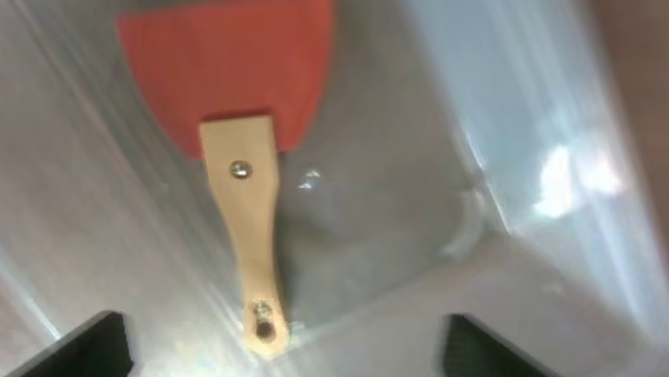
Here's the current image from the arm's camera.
At what distance from the camera does pixel <447, 30> appear? Give it in meters. Number only.
=> 0.232
In this picture, how far from the camera is pixel <497, 331>? Give it in meters. Number only.
=> 0.292
What's the distance to pixel <393, 16> from the camera position? Give it in meters. Number only.
=> 0.226
How much is the distance from pixel <497, 331> to pixel <441, 198>? Give it in meters. Number only.
=> 0.094
Which one is more distant from the lens: pixel <86, 7> or pixel <600, 111>?
=> pixel <600, 111>
Estimate the distance that separates pixel <393, 16> and pixel <447, 30>. Give it in meters. Number only.
=> 0.028
